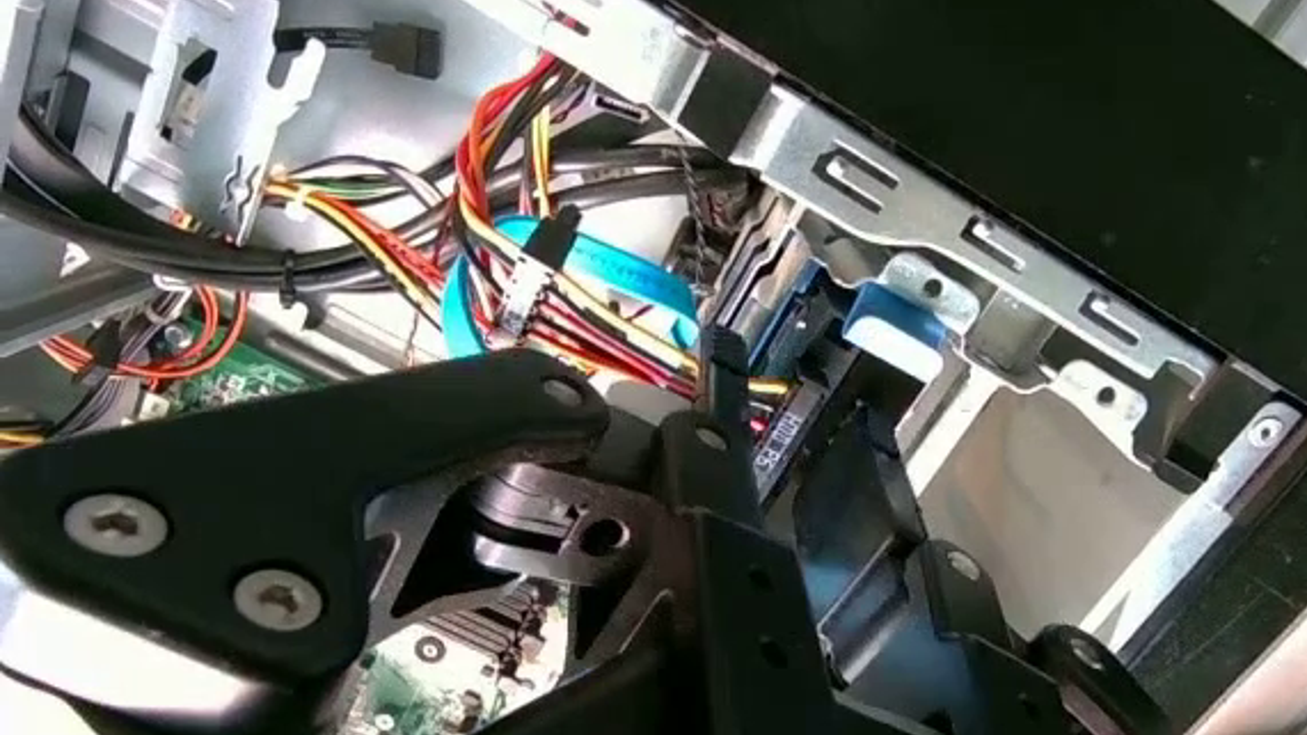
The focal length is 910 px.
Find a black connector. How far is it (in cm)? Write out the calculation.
Position in the image: (408, 49)
Opposite edges: (371, 41), (443, 57)
Size in the image = sqrt((443 - 371)^2 + (57 - 41)^2) = 74 px
Physical size ≈ 2.1 cm
Distance = focal length * physical size / size in the image = 910 * 2.1 / 74 = 25.8 cm
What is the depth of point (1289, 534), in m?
0.147
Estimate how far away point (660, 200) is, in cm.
28.7
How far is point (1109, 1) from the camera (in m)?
0.116
